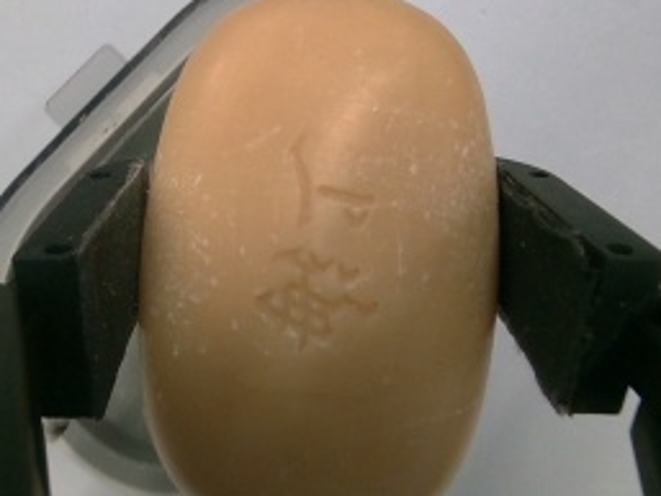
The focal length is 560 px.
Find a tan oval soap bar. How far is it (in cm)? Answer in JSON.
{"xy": [320, 245], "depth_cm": 7.9}
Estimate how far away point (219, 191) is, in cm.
8.3
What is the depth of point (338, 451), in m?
0.081
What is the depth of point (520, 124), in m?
0.188
